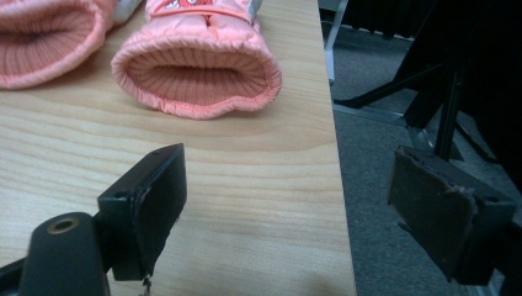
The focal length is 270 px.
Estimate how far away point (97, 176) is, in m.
0.136
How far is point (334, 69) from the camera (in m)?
1.477
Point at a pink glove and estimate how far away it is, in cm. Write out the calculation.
Pixel: (195, 64)
Edge pixels: (113, 59), (275, 59)
Size in the image = 275 - 113 = 162 px
Physical size ≈ 8.9 cm
Depth = focal length · physical size / size in the image = 270 · 8.9 / 162 = 14.8 cm
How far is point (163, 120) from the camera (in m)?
0.172
